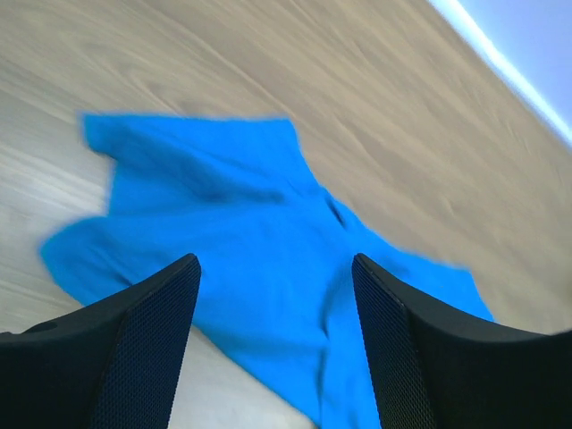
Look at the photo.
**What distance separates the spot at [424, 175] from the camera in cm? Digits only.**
41.8

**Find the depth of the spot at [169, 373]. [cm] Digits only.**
11.1

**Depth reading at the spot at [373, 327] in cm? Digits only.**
11.3

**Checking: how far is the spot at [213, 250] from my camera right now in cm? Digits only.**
27.8

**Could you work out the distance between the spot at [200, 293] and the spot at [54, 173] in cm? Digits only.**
13.1

